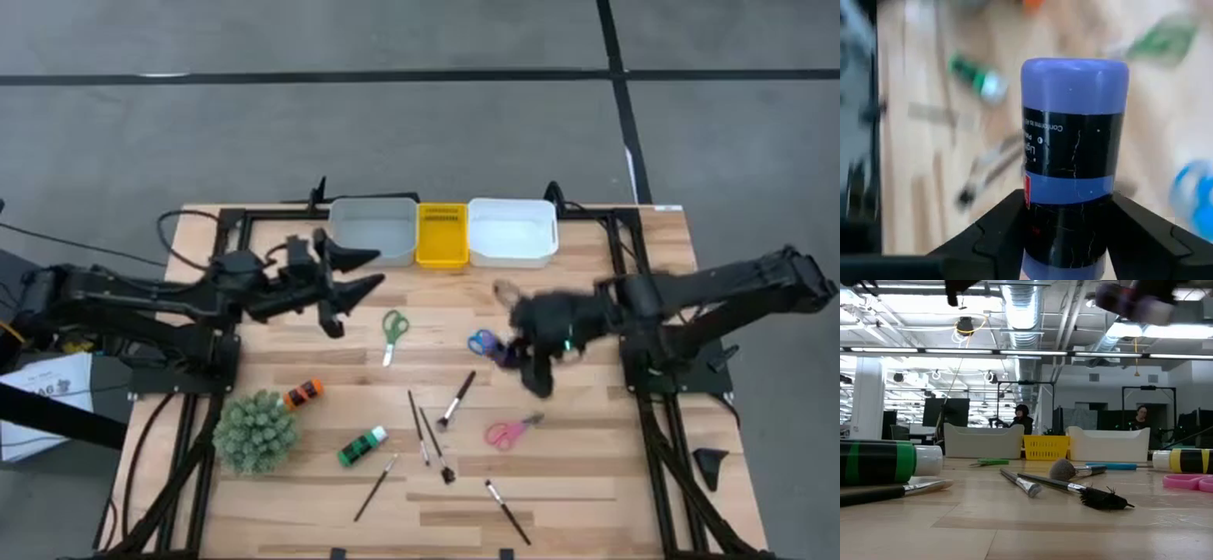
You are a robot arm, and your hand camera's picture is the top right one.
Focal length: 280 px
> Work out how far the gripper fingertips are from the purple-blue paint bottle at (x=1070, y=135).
4.0 centimeters.
